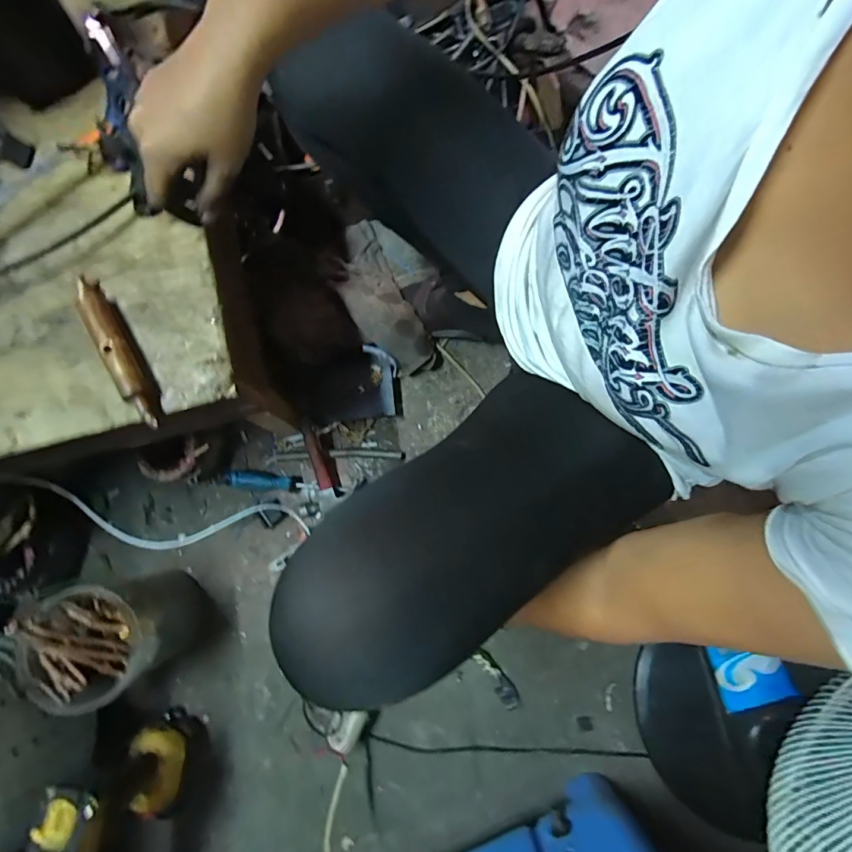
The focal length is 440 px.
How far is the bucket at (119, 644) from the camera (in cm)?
58.3
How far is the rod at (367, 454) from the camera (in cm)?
71.9
